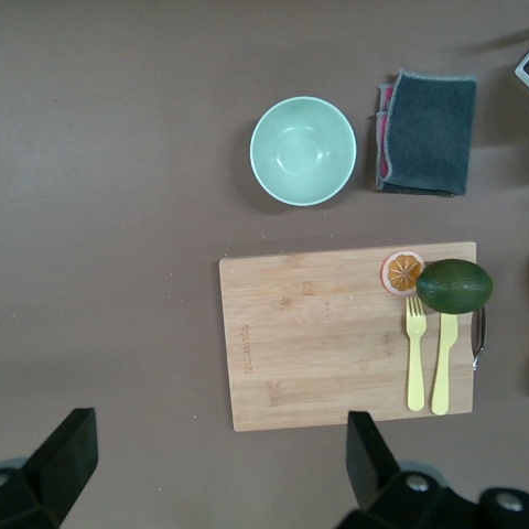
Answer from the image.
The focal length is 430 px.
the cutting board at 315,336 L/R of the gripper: right
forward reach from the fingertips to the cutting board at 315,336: 39.0 cm
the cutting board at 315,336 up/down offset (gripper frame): 7.8 cm down
